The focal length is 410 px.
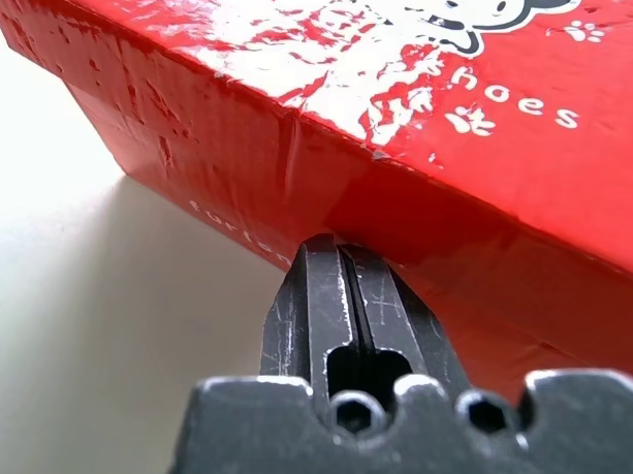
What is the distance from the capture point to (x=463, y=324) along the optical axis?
9.9cm

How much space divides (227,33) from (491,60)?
5.8cm

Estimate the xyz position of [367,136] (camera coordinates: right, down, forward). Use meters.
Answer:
(0.009, -0.018, 0.073)

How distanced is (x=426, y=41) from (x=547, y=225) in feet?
0.163

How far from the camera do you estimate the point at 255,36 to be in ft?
0.280

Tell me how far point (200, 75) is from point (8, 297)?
0.399 feet

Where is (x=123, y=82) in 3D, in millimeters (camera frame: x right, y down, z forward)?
(-46, -37, 95)

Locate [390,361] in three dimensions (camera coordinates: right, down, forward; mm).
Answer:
(12, 19, 64)

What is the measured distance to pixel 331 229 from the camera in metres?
0.092

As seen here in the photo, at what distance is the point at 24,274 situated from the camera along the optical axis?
14.8cm

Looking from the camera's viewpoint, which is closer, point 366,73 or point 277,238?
point 366,73

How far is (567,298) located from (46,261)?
6.55 inches

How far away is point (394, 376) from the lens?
6.4 cm

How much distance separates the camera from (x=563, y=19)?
10.2 centimetres

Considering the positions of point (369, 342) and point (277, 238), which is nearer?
point (369, 342)

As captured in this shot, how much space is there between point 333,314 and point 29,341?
126 millimetres

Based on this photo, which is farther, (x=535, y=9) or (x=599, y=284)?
(x=535, y=9)

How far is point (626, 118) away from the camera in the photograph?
0.086 meters

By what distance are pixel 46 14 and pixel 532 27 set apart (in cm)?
11.5

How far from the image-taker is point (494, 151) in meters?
0.076

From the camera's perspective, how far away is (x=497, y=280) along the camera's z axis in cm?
8.0
